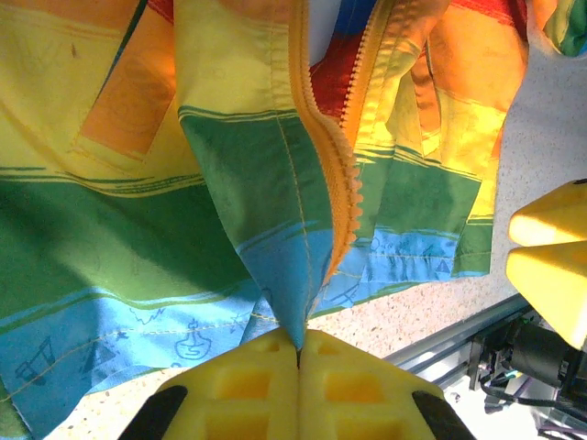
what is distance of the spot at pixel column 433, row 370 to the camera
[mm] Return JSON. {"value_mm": 352}
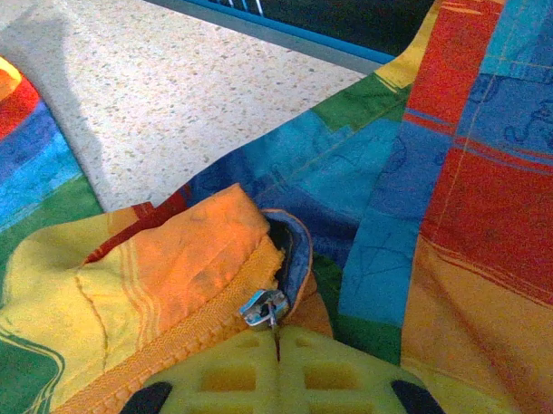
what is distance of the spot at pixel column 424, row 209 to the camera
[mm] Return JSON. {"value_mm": 159}
